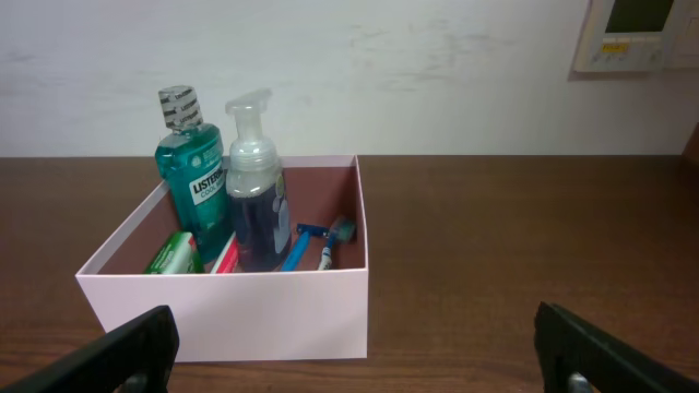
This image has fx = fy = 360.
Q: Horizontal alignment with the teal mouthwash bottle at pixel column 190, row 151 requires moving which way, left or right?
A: The teal mouthwash bottle at pixel column 190, row 151? left.
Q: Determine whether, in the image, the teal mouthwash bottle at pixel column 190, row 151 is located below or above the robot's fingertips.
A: The teal mouthwash bottle at pixel column 190, row 151 appears above the robot's fingertips in the image.
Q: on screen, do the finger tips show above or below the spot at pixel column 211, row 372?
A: The finger tips appear above the spot at pixel column 211, row 372 in the image.
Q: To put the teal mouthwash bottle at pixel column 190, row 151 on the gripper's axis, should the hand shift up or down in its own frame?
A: It's down in the gripper's frame.
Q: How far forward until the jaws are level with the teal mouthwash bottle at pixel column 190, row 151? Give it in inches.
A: 9.2 inches from the fingertips.
